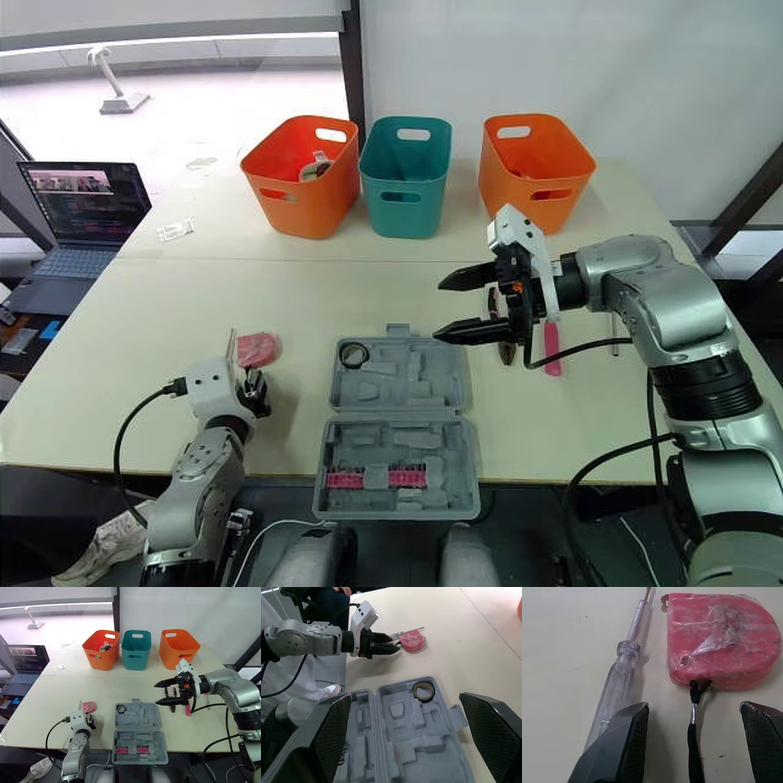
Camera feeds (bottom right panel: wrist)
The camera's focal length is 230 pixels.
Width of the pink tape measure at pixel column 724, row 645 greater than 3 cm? Yep.
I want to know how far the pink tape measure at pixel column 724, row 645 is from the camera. About 11.2 cm.
